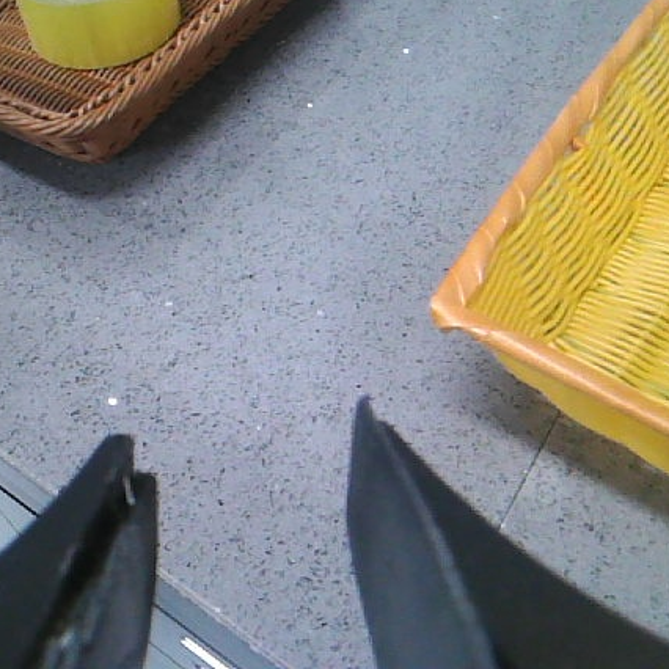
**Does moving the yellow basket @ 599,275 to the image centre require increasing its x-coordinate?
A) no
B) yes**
A

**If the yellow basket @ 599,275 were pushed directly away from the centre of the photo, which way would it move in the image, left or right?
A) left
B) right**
B

